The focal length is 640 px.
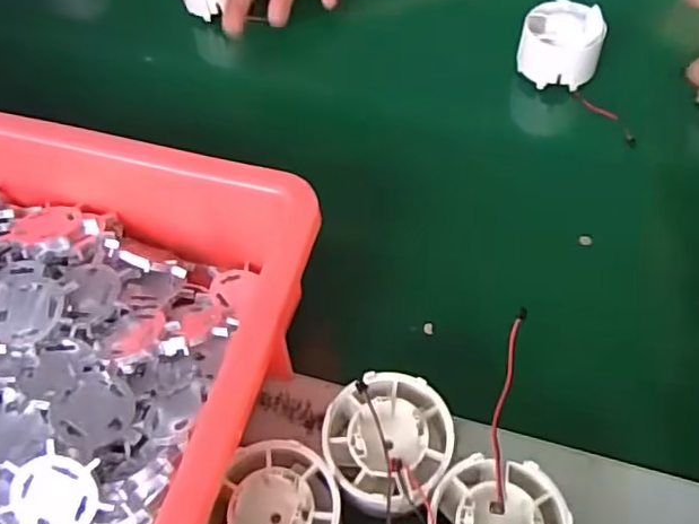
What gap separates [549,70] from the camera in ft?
1.362

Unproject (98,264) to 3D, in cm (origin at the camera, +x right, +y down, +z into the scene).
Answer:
(-11.8, 0.1, 31.4)

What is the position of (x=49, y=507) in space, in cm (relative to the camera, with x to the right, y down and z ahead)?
(-11.5, 9.4, 25.8)

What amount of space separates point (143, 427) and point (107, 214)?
11.6cm

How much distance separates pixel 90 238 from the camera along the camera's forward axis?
32.2cm

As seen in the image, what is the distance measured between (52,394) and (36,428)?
0.052 feet

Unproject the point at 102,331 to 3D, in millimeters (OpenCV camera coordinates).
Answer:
(-111, 31, 300)

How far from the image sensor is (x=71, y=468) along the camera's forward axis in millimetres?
254

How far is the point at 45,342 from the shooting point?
29.0cm

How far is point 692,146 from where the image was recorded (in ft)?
1.460

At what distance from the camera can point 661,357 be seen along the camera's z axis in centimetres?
39.4

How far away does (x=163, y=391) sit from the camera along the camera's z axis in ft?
0.957

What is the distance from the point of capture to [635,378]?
0.395 meters

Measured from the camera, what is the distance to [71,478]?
10.01 inches
